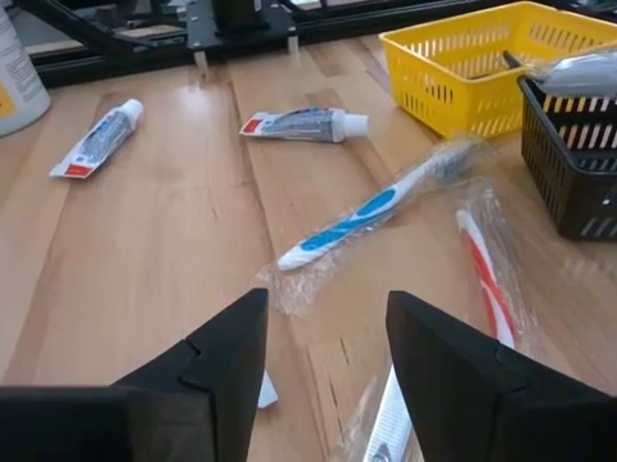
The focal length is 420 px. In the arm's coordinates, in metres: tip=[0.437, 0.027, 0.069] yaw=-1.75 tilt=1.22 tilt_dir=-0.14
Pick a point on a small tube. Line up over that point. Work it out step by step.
Small tube: pixel (112, 130)
Where the gripper would land: (344, 438)
Offset right in the image: about -0.170 m
Offset up in the image: about 0.245 m
Image right, in the arm's axes = (cos(yaw), sin(yaw)) = (cos(-1.75), sin(-1.75)) = (-0.178, -0.984)
Image up, in the arm's axes = (-sin(yaw), cos(yaw)) = (0.984, -0.178)
Move = offset right * image right + offset up * image up = -0.170 * (-0.178, -0.984) + 0.245 * (0.984, -0.178) = (0.271, 0.124) m
Goal = tip + move = (0.437, 0.027) + (0.271, 0.124) = (0.708, 0.151) m
Length of the move = sqrt(0.271^2 + 0.124^2) = 0.298 m
Already lined up (within 0.02 m)? 0.298 >= 0.02, so no
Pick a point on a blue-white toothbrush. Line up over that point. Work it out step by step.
Blue-white toothbrush: pixel (446, 162)
Where the gripper would land: (344, 438)
Offset right in the image: about 0.080 m
Offset up in the image: about 0.165 m
Image right, in the arm's axes = (cos(yaw), sin(yaw)) = (cos(-1.75), sin(-1.75)) = (-0.178, -0.984)
Image up, in the arm's axes = (-sin(yaw), cos(yaw)) = (0.984, -0.178)
Move = offset right * image right + offset up * image up = 0.080 * (-0.178, -0.984) + 0.165 * (0.984, -0.178) = (0.148, -0.108) m
Goal = tip + move = (0.437, 0.027) + (0.148, -0.108) = (0.585, -0.081) m
Length of the move = sqrt(0.148^2 + (-0.108)^2) = 0.183 m
Already lined up (within 0.02 m)? 0.183 >= 0.02, so no
